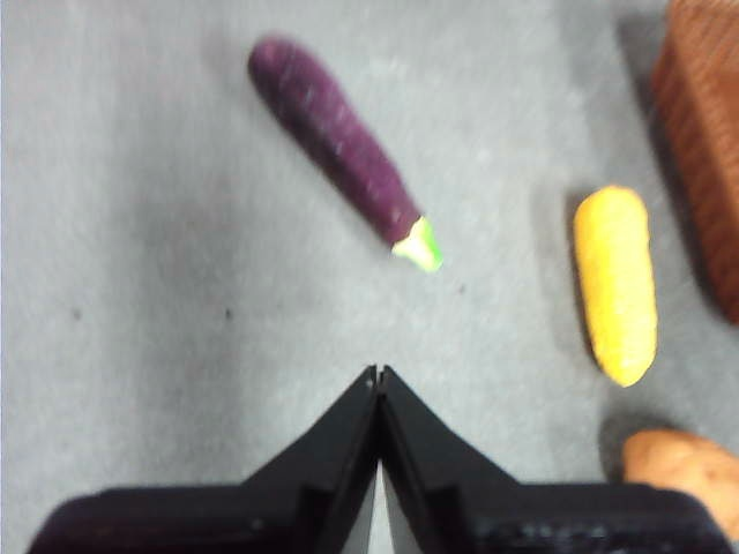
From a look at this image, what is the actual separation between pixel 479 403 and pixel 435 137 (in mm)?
182

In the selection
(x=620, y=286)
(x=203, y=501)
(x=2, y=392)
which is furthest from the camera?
(x=620, y=286)

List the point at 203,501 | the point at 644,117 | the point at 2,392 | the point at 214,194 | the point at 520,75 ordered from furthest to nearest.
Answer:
the point at 644,117, the point at 520,75, the point at 214,194, the point at 2,392, the point at 203,501

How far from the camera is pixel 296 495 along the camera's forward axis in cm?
5.6

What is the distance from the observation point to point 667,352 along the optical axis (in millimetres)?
374

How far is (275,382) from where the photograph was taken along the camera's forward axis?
0.283 metres

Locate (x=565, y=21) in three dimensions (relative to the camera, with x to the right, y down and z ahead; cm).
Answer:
(15.7, -21.5, 44.2)

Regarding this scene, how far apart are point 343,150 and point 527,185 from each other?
14.7 centimetres

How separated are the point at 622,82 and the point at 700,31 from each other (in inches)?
2.62

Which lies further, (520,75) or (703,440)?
(520,75)

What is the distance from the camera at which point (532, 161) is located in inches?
15.22

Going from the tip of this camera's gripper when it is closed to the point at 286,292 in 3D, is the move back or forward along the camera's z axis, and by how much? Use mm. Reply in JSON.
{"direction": "forward", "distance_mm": 167}

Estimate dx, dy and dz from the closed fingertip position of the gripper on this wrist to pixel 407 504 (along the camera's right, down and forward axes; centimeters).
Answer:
(0.5, 1.1, -4.5)

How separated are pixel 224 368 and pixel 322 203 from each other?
11.5cm

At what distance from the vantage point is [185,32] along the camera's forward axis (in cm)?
32.9

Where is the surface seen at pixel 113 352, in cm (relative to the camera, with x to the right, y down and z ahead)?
(-13.2, 3.7, 26.3)

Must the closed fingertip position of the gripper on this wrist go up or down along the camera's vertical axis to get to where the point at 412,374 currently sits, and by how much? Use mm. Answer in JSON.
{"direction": "down", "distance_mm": 30}

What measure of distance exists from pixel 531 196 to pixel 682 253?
13.3cm

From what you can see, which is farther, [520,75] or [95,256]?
[520,75]

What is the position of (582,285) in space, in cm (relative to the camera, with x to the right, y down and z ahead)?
(14.0, 0.5, 36.1)

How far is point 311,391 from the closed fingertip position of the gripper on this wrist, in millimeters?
163

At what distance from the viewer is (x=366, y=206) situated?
31.0cm

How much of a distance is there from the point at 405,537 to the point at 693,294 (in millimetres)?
385

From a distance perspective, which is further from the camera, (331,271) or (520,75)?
(520,75)

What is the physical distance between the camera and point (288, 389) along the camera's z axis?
284mm

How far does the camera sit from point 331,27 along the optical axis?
36.6cm

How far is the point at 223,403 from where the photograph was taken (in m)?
0.272
